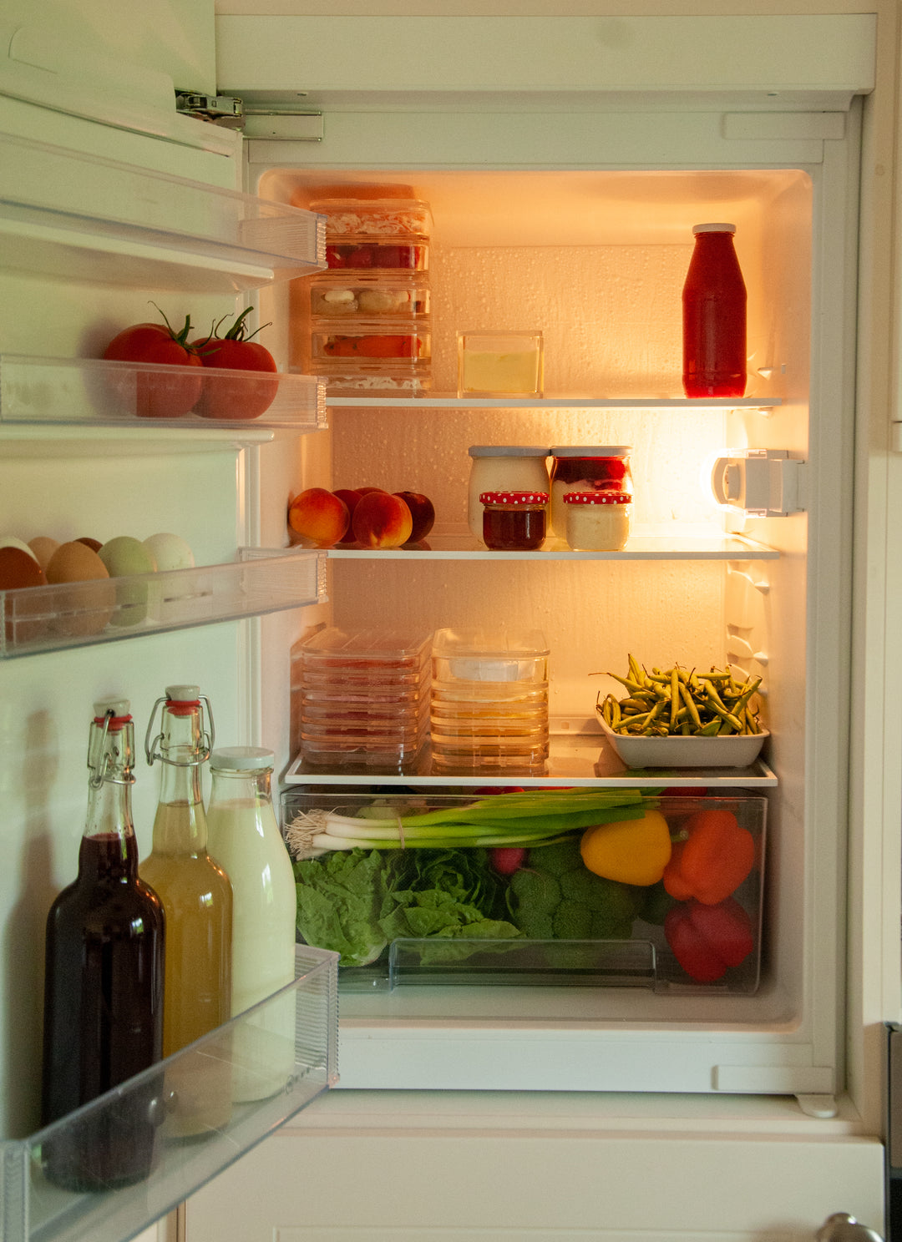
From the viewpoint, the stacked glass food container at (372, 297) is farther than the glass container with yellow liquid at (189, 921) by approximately 37 centimeters.
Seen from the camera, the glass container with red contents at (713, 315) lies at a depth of 168 centimeters.
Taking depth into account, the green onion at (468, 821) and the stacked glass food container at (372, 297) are 51 centimeters apart.
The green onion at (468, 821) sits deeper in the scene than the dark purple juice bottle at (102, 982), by 45 centimeters.
